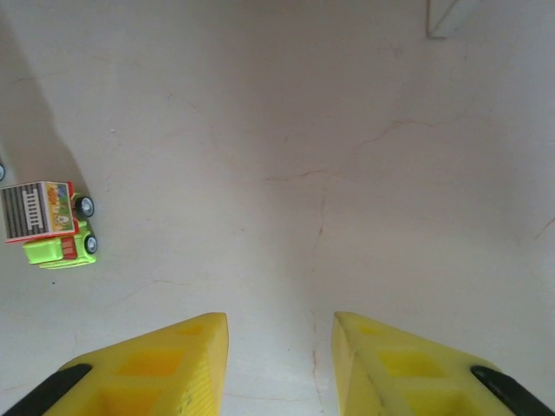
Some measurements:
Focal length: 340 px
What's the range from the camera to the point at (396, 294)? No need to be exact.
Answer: 197 millimeters.
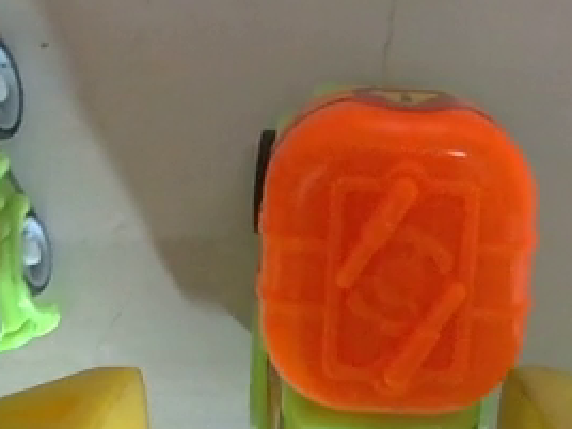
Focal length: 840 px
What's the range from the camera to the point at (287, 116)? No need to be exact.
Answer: 107 millimeters.
